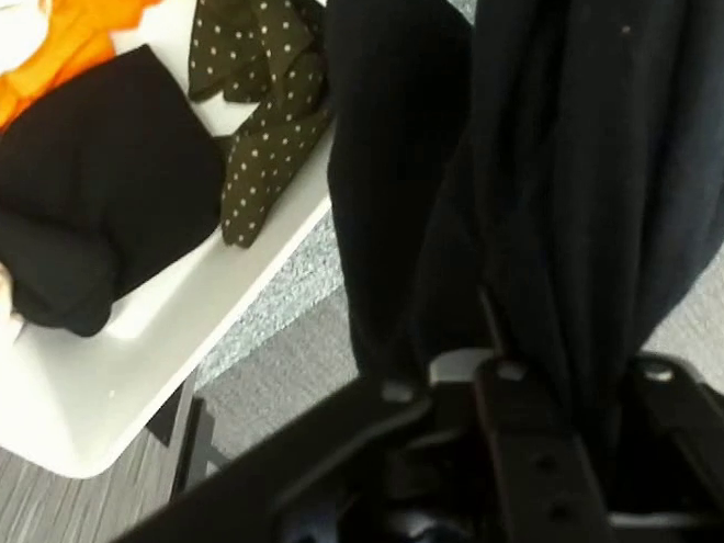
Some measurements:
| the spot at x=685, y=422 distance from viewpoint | 10.9 centimetres. |
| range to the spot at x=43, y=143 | 60.1 centimetres. |
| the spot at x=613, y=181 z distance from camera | 12.2 centimetres. |
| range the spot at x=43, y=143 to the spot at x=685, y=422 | 57.8 centimetres. |
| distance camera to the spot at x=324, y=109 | 55.0 centimetres. |
